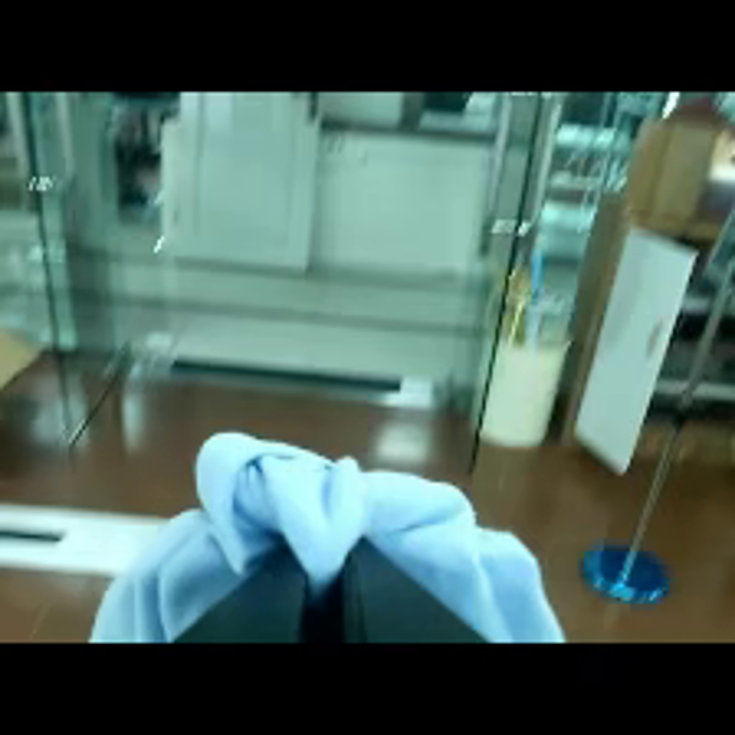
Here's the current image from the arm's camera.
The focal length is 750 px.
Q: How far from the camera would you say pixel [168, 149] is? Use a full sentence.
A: Pixel [168, 149] sits 2.487 meters from the camera.
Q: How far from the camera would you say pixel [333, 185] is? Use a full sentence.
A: Pixel [333, 185] sits 2.509 meters from the camera.
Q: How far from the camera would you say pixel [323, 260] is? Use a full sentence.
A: Pixel [323, 260] sits 2.651 meters from the camera.
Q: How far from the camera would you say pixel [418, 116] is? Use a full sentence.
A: Pixel [418, 116] sits 2.349 meters from the camera.
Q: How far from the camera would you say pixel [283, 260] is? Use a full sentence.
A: Pixel [283, 260] sits 2.654 meters from the camera.
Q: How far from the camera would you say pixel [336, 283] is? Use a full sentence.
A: Pixel [336, 283] sits 2.687 meters from the camera.
